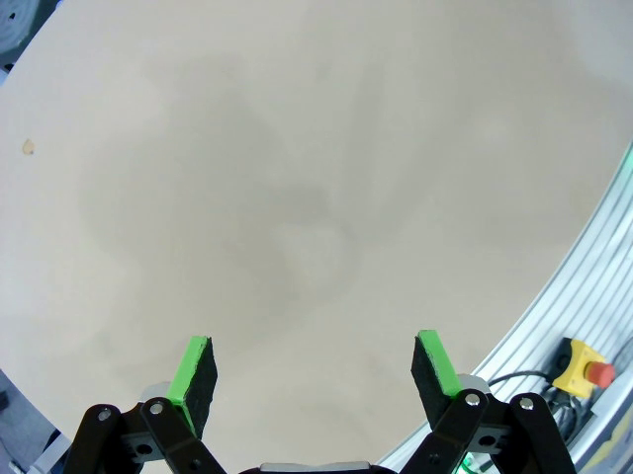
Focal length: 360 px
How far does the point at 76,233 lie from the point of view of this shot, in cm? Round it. Depth: 29 cm.
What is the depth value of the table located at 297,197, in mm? It's about 296 mm away.
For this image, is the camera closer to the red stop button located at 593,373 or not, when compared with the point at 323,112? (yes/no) no
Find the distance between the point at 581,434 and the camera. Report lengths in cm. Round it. It's 46 cm away.
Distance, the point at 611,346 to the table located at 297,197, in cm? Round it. Best guess: 64 cm.
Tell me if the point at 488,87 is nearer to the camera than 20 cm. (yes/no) no
